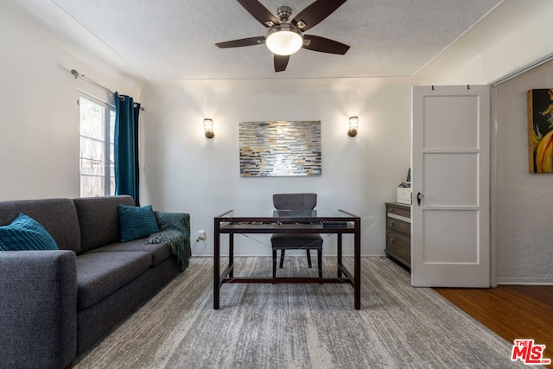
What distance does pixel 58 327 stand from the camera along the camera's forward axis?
131cm

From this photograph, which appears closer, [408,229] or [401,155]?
[408,229]

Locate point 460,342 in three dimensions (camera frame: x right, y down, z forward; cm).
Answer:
(121, 104, 165)

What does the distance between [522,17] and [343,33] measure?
1.50 m

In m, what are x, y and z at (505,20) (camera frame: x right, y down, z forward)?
(2.05, -1.47, 2.25)

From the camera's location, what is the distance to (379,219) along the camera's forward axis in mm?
3662

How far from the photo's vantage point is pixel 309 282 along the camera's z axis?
2.19m

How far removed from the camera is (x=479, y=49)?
2762 millimetres

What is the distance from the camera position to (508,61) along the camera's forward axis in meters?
2.42

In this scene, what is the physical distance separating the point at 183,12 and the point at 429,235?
10.4 feet

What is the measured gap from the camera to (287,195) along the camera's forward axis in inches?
123

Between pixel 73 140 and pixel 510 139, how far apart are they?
15.6 feet

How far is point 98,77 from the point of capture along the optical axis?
3.08 m

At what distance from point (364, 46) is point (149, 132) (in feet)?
10.3

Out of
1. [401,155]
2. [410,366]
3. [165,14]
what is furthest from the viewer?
[401,155]

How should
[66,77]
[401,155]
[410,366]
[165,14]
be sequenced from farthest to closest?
[401,155]
[66,77]
[165,14]
[410,366]

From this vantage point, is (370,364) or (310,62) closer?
(370,364)

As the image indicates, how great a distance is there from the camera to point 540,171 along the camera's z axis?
2697mm

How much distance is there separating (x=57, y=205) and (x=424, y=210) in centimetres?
342

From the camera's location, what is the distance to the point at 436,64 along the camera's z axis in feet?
10.6

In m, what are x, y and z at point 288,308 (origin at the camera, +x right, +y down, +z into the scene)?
(0.10, 1.05, 2.13)

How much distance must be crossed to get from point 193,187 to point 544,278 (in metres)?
4.32

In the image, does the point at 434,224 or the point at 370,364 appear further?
the point at 434,224
